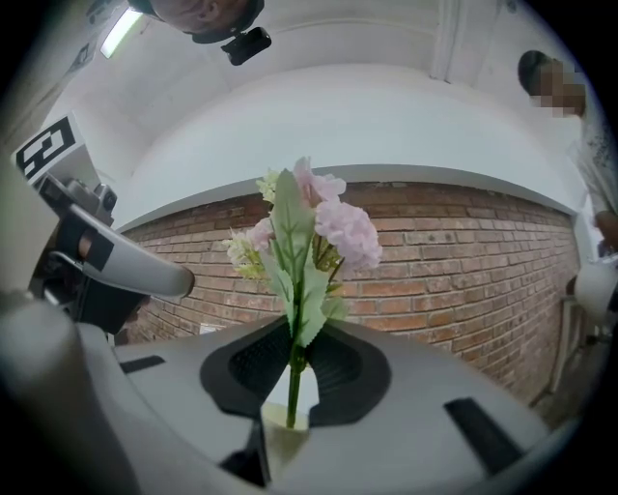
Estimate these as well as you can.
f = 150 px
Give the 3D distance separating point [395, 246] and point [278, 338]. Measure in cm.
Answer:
51.4 cm
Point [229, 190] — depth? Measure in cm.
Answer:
57.4 cm
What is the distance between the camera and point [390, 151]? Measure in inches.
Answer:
16.3 in
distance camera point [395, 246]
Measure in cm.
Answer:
46.5 cm
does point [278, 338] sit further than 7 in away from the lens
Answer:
No
